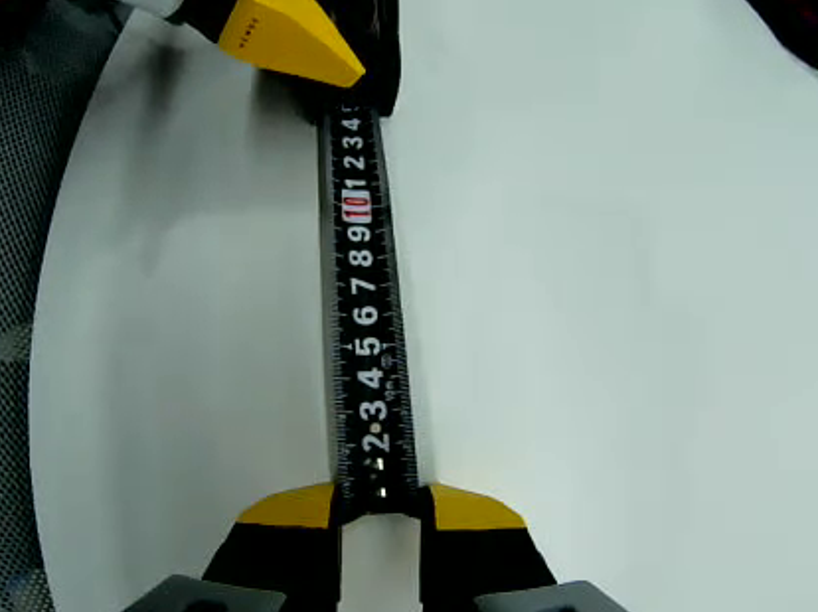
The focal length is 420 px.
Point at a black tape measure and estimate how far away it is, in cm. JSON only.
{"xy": [374, 474], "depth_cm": 10.7}
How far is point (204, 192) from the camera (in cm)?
16.3
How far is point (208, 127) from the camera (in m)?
0.175
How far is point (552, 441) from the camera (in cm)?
12.7
